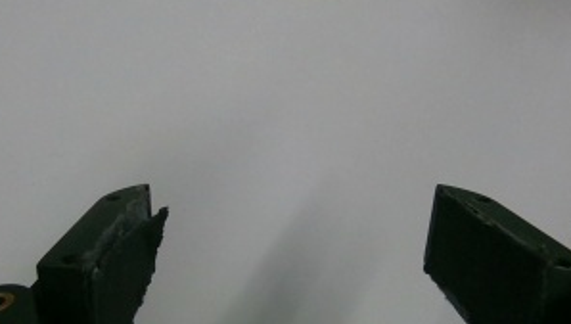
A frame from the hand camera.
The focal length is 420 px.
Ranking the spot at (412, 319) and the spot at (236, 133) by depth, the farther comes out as the spot at (236, 133).
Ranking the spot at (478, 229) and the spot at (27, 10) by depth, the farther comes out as the spot at (27, 10).
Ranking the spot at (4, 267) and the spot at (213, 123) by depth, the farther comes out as the spot at (213, 123).
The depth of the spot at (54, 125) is 0.20 m.
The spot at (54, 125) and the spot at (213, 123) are 0.08 m apart.
